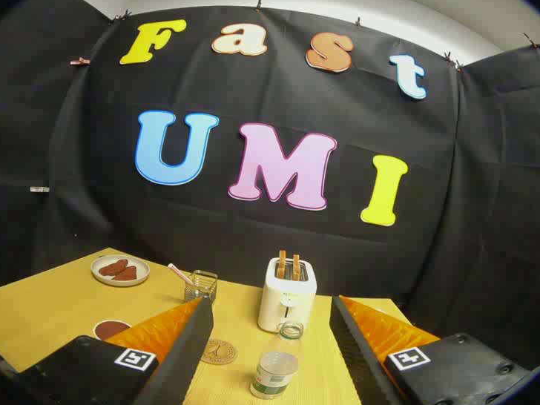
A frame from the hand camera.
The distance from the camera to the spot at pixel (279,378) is 0.26 meters.
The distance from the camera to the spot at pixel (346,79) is 0.87 meters.
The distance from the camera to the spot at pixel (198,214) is 0.83 meters.
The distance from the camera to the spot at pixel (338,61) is 0.87 meters.
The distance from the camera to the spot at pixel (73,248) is 0.84 meters.
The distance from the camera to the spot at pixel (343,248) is 0.84 meters.
